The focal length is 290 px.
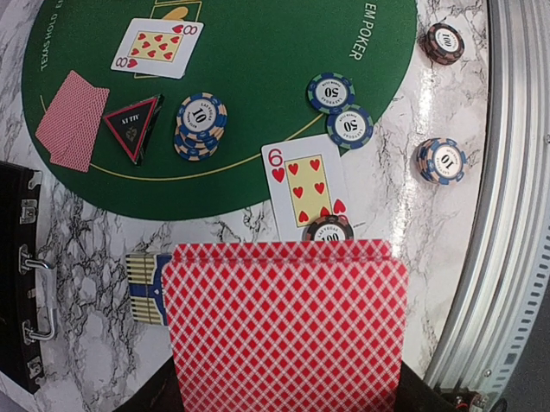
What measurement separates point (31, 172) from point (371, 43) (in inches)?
14.60

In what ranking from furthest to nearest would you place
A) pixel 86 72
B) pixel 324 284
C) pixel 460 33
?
pixel 86 72 > pixel 460 33 > pixel 324 284

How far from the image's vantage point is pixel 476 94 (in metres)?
0.227

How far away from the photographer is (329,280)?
0.064 metres

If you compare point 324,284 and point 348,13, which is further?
point 348,13

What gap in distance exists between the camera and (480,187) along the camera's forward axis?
9.12 inches

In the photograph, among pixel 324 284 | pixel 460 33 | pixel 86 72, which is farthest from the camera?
pixel 86 72

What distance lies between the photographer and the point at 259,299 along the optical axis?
0.217ft

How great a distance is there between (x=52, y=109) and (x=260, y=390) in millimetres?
352

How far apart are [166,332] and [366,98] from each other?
0.941ft

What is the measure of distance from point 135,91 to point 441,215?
31.0 cm

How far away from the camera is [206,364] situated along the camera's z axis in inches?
2.71

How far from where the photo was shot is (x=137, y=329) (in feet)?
0.840

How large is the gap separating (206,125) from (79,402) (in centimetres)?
39.0

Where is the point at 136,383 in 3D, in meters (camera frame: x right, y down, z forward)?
(-0.157, 0.198, 0.259)

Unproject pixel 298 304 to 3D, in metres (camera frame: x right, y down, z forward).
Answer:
(0.005, 0.023, 0.065)

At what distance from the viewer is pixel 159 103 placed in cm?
24.0

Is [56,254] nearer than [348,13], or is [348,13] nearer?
[348,13]

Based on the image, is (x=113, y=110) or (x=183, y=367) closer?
(x=183, y=367)

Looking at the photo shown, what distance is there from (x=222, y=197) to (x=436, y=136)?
0.651 ft

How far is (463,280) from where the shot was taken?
0.234 metres

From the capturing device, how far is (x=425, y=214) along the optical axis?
23.5 cm

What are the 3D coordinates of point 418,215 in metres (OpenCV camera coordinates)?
(0.126, 0.008, 0.235)
